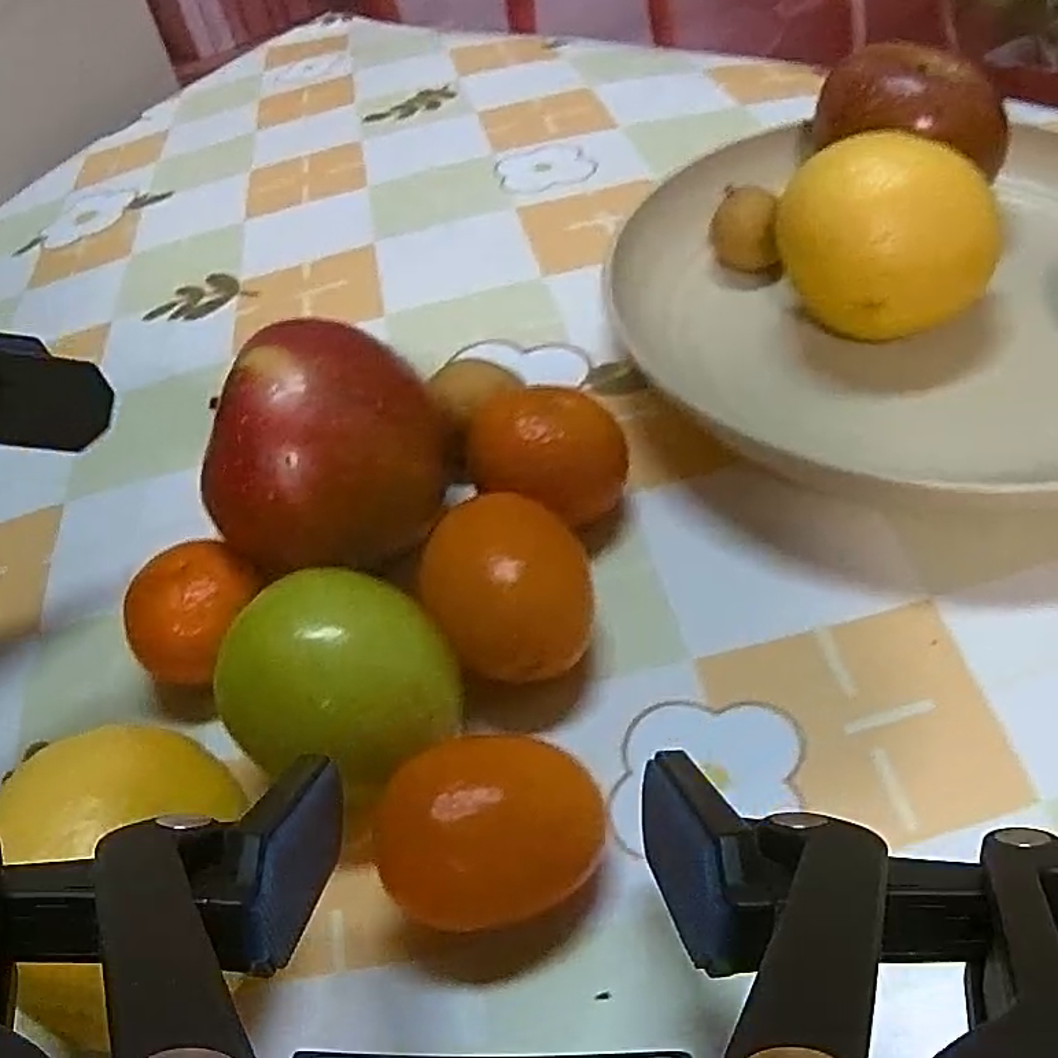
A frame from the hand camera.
the orange fruit at (493, 845) width (real) (centimetres): 4.0
larger camera distance the red apple at (321, 448) or the orange fruit at (493, 845): red apple
the green apple at (335, 674) range from camera (centimetres): 18.4
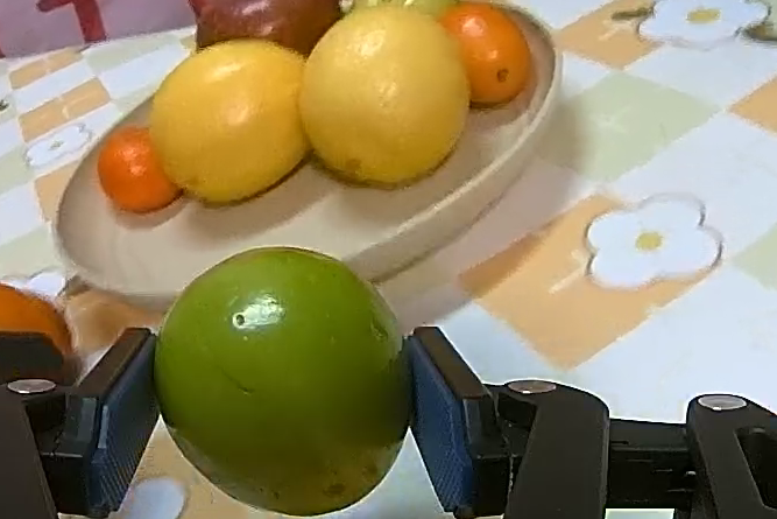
the large round green apple at (283, 379) width (real) (centimetres): 3.8
the large round green apple at (283, 379) range from camera (centimetres): 12.1
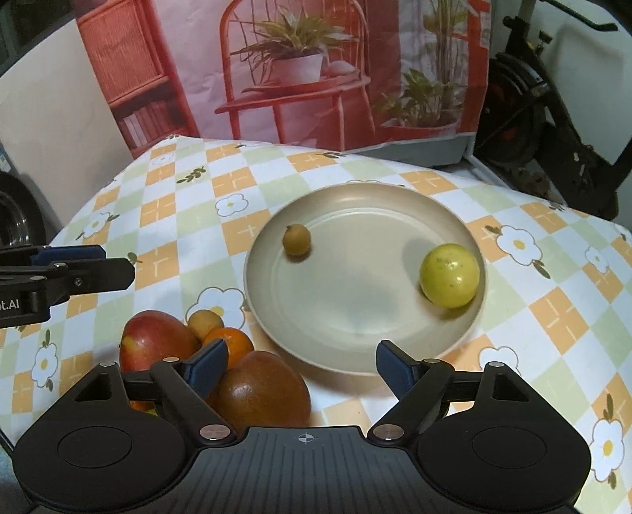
the small brown fruit at (296, 239) width (real) (centimetres): 2.6
the small brown fruit at (296, 239) range from camera (centimetres): 25.4
